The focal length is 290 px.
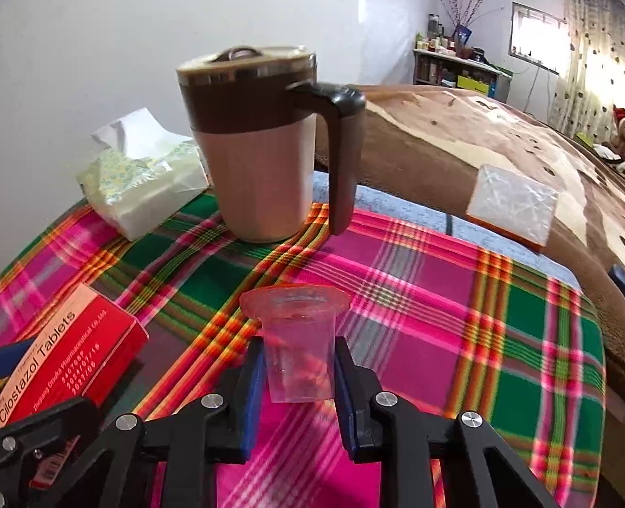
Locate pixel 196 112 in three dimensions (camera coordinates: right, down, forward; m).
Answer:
(-0.064, -0.082, 0.139)

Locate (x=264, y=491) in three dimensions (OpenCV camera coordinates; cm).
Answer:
(-2.0, 10.7, 9.5)

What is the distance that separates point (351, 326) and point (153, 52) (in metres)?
1.18

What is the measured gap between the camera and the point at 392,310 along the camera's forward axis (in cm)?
17.3

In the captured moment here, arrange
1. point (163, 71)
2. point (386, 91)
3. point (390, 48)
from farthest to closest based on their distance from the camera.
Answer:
1. point (390, 48)
2. point (163, 71)
3. point (386, 91)

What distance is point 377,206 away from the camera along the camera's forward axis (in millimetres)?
253

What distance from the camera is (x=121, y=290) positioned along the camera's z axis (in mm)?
170

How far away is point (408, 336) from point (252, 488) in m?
0.12

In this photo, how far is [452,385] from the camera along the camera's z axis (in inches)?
5.35

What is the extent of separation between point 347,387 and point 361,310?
9.0cm

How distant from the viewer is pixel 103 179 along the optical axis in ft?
0.63

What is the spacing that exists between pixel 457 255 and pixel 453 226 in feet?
0.13

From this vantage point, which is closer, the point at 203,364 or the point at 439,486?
the point at 439,486

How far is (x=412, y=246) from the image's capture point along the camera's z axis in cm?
21.5

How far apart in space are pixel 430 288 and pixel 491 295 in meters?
0.05

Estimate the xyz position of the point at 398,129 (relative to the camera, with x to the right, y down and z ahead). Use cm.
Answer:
(18.0, -25.9, 53.7)

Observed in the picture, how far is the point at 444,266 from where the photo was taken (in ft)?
0.66

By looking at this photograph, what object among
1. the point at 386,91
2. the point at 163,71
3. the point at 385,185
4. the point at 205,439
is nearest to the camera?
the point at 205,439

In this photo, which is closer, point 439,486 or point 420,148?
point 439,486

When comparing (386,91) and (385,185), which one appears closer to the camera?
(385,185)

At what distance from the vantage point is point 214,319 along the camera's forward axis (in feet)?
0.52

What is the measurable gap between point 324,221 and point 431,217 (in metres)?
0.10

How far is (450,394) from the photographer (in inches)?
5.19
